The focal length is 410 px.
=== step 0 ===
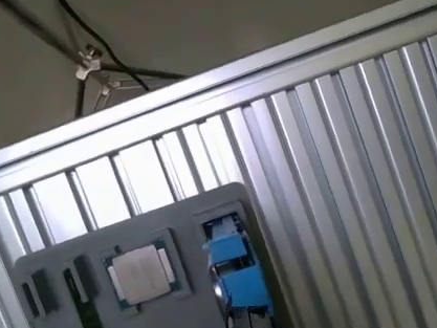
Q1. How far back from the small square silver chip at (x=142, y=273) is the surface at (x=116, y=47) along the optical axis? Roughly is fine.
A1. The surface at (x=116, y=47) is farther by 81 cm.

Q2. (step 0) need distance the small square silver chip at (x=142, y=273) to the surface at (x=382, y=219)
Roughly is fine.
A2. Approximately 21 cm.

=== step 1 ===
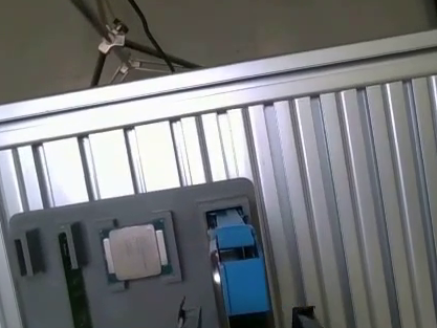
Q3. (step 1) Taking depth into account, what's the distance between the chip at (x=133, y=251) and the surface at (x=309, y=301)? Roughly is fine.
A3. Straight line: 16 cm.

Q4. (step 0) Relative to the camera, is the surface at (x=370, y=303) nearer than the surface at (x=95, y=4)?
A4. yep

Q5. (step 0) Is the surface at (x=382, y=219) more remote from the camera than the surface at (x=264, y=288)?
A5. yep

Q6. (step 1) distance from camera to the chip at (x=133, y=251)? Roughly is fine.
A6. The chip at (x=133, y=251) sits about 32 cm away.

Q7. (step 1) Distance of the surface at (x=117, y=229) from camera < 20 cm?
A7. nope

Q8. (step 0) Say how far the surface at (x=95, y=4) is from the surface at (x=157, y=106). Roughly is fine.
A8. Straight line: 92 cm.

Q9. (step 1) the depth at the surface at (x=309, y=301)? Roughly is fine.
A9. The surface at (x=309, y=301) sits about 35 cm away.

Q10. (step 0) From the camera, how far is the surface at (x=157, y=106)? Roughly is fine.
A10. The surface at (x=157, y=106) sits about 35 cm away.

